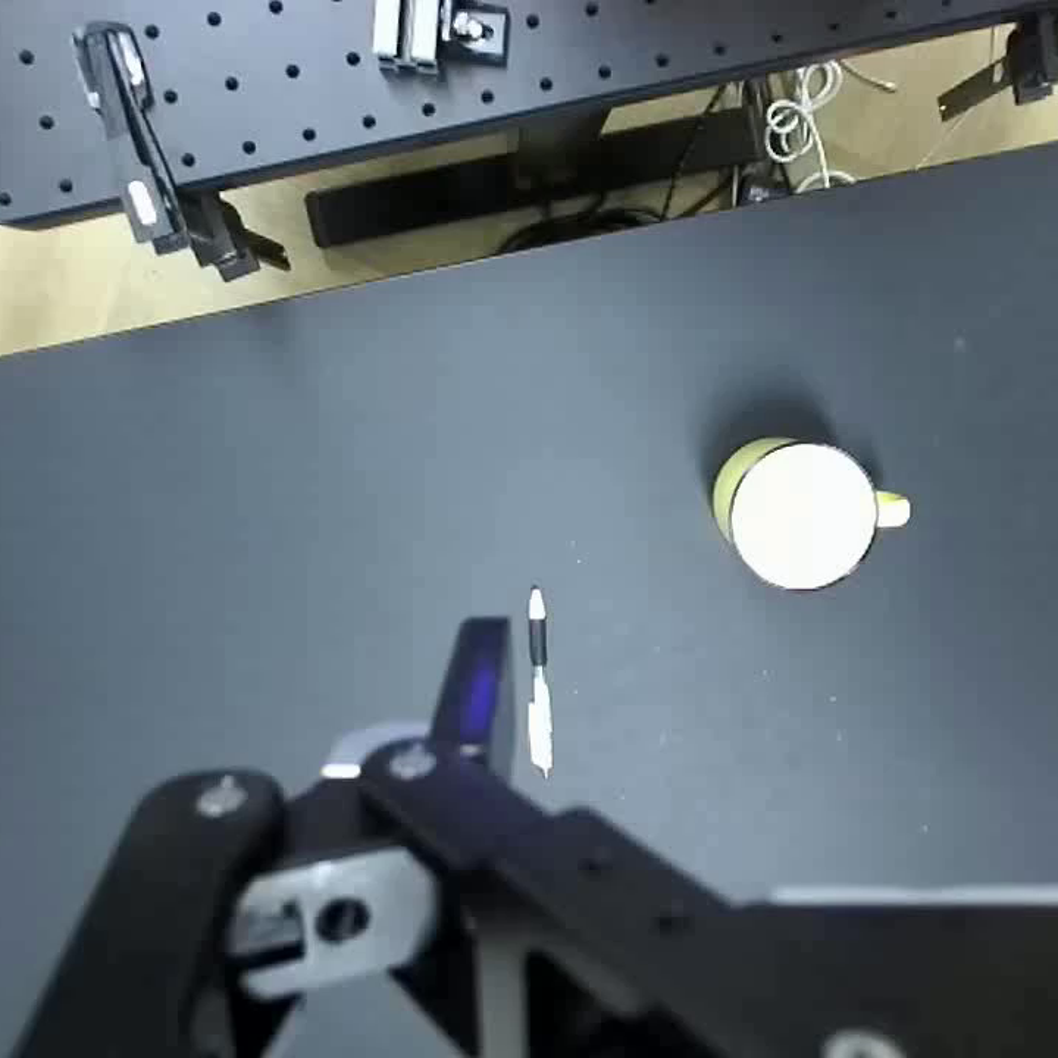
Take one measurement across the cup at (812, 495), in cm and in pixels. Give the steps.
Physical span ≈ 9.2 cm
Edges: (745, 563), (851, 457)
Span in the image = sqrt((851 - 745)^2 + (563 - 457)^2) = 150 px
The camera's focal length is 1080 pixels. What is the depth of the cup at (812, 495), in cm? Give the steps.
Depth = focal length * physical span / span in the image = 1080 * 9.2 / 150 = 66.2 cm
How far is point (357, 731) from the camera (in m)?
0.76
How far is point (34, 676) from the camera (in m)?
0.73
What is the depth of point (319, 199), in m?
1.38
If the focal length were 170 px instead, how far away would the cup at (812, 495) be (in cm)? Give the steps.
Depth = focal length * physical span / span in the image = 170 * 9.2 / 150 = 10.4 cm
